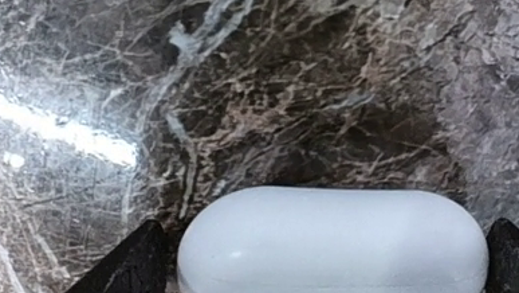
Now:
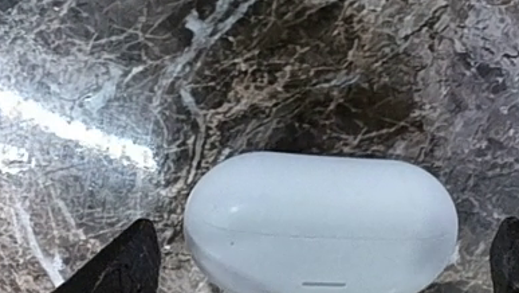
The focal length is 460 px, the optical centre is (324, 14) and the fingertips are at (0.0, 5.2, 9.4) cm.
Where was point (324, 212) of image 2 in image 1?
[340, 257]
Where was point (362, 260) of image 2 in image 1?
out of view
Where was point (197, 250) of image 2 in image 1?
out of view
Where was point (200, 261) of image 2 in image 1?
out of view
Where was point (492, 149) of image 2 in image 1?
out of view
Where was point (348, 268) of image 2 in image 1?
out of view
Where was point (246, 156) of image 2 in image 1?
[245, 192]
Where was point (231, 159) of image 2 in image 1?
[228, 195]
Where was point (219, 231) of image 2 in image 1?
[217, 283]
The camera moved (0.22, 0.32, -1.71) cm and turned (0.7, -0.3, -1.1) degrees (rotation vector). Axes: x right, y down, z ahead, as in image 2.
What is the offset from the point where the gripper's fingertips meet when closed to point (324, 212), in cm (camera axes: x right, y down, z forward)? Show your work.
Same point in image 1: (340, 257)
Lens distortion: too large to triangulate
Depth ≈ 9.5 cm
Right of the camera ≈ 0.0 cm
Down from the camera ≈ 4.3 cm
Offset = (right, down, depth) − fingertips = (0.0, 4.3, 9.5) − (0.0, 5.2, 9.4) = (0.0, -0.9, 0.1) cm
Between the fingers? maybe
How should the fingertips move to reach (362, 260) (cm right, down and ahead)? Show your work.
Same point in image 1: out of view, so can't triangulate
Depth ≈ 9.5 cm
Right of the camera ≈ 0.9 cm
Down from the camera ≈ 5.6 cm
Offset = (right, down, depth) − fingertips = (0.9, 5.6, 9.5) − (0.0, 5.2, 9.4) = (0.9, 0.4, 0.1) cm
Between the fingers? yes
